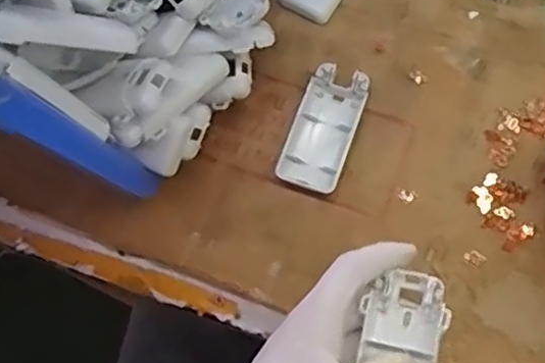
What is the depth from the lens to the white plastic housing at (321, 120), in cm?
49.5
